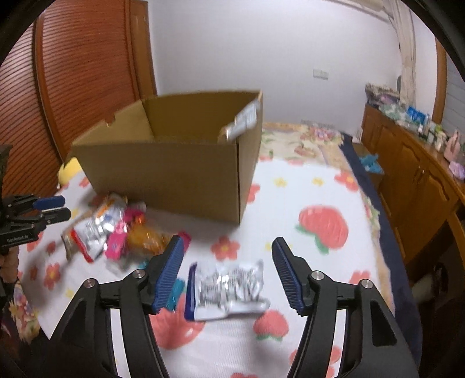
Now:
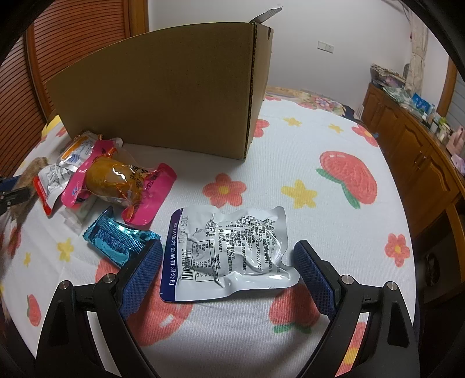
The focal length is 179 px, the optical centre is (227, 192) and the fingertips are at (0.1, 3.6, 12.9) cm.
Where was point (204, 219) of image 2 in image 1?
[211, 270]
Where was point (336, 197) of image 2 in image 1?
[308, 248]
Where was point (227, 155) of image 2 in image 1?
[226, 221]
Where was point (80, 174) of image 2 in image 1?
[118, 234]
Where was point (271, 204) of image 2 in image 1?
[257, 257]
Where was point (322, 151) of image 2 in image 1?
[302, 208]
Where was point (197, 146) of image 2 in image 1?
[204, 215]
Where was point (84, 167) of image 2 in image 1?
[119, 228]
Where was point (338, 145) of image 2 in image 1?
[318, 199]
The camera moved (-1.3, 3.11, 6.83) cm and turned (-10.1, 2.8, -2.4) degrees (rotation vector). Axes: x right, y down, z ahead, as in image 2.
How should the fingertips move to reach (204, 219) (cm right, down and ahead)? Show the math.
Match in image 1: (211, 270)
Lens distortion: too large to triangulate
Estimated depth ~ 11.7 cm
Right of the camera = (x - centre x) * depth / focal length = (204 - 227) * 11.7 / 179 = -1.5 cm
Down from the camera = (y - centre y) * depth / focal length = (219 - 192) * 11.7 / 179 = 1.8 cm
From the fingertips = (right, down, depth) - fingertips = (-1.5, 1.8, 11.7) - (0.1, 3.6, 12.9) = (-1.6, -1.8, -1.2) cm
Between the fingers? no
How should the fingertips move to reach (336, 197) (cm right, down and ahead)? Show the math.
Match in image 1: (308, 248)
Lens distortion: too large to triangulate
Estimated depth ~ 14.4 cm
Right of the camera ~ 10.1 cm
Down from the camera ~ 0.5 cm
From the fingertips = (right, down, depth) - fingertips = (10.1, 0.5, 14.4) - (0.1, 3.6, 12.9) = (10.0, -3.1, 1.5) cm
Between the fingers? no
